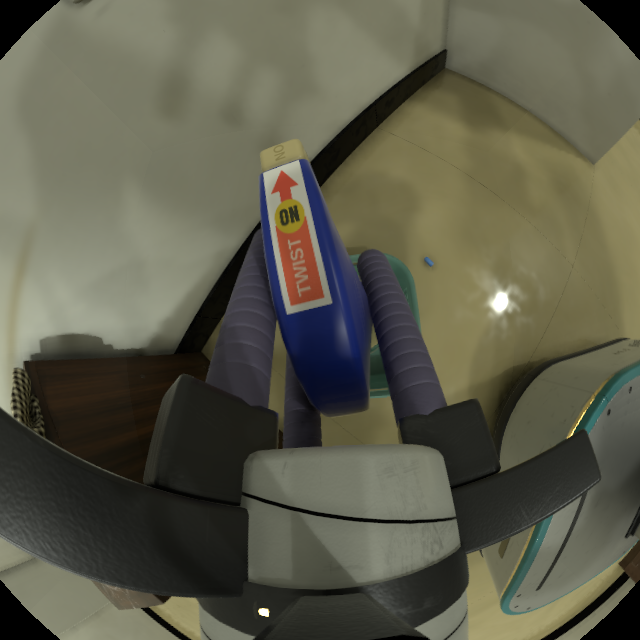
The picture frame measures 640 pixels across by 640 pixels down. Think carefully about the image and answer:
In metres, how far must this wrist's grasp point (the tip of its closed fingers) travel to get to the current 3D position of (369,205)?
0.403

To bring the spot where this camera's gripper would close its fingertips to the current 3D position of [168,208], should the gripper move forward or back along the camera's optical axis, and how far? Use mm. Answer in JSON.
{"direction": "forward", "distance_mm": 121}

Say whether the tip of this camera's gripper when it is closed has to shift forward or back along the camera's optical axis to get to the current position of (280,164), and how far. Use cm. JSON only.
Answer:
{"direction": "back", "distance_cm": 5.9}

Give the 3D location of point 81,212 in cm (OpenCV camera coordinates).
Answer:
(-25.2, -11.3, 15.7)

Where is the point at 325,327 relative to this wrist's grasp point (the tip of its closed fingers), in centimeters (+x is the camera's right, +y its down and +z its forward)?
(0.4, 3.1, -6.8)

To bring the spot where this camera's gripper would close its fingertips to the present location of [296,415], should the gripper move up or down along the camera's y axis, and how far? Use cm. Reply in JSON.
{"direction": "down", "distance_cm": 6.9}

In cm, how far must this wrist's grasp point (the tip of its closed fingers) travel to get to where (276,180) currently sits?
6.7

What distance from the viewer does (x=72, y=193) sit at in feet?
0.442

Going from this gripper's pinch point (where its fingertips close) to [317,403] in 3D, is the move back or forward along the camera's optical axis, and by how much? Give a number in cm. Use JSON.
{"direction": "back", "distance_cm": 5.7}

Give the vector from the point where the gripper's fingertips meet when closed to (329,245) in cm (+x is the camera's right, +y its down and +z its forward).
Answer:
(0.6, 0.7, -6.9)

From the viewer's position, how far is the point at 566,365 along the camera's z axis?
25.3cm

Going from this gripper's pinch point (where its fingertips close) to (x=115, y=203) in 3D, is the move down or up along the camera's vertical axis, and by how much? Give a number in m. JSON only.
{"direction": "up", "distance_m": 0.102}

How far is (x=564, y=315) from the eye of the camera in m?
0.352

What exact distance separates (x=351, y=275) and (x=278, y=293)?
0.028 metres

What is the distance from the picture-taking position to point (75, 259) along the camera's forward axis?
0.180 m

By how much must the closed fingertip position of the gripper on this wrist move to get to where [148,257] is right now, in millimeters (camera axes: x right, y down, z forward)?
(-235, -58, 142)

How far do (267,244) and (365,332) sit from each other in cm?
4.4

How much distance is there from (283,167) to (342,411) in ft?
0.294

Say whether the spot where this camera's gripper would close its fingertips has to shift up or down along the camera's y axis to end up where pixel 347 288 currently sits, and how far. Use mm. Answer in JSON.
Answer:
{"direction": "down", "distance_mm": 20}

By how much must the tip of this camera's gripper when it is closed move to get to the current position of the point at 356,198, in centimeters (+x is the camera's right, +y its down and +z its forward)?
(7.9, -22.6, 33.6)
